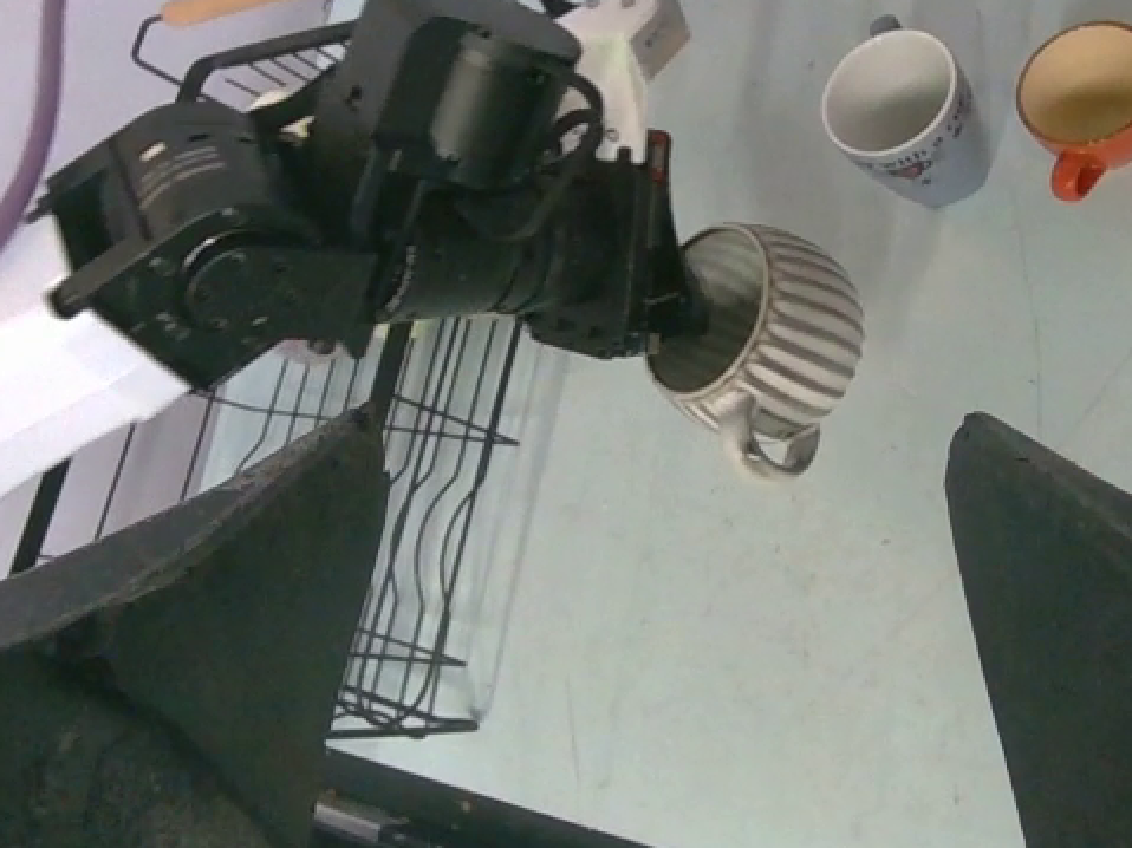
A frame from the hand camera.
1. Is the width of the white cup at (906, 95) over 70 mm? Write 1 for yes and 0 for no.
1
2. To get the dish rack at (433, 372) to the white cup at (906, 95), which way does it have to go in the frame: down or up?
up
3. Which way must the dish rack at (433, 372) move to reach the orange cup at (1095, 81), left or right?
right
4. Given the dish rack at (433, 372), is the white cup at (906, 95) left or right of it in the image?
right
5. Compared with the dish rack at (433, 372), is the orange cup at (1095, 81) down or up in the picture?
up
